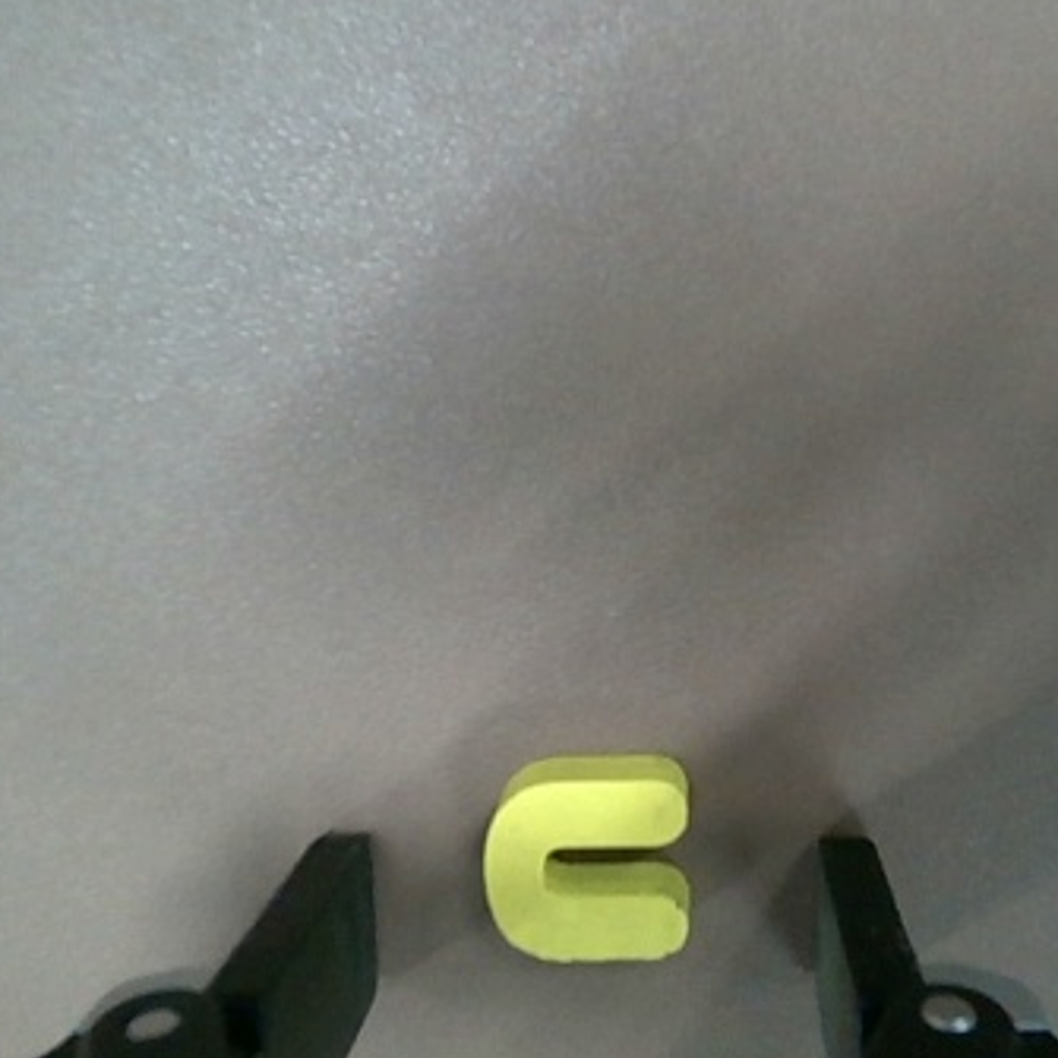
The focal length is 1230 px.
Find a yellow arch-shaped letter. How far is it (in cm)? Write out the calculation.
Position in the image: (566, 907)
Opposite edges: (587, 756), (587, 961)
Apparent size = 961 − 756 = 205 px
Physical size ≈ 2.5 cm
Depth = focal length × physical size / apparent size = 1230 × 2.5 / 205 = 15.0 cm
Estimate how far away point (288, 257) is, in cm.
13.9
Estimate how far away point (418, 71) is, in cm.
13.7
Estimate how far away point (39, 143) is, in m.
0.137
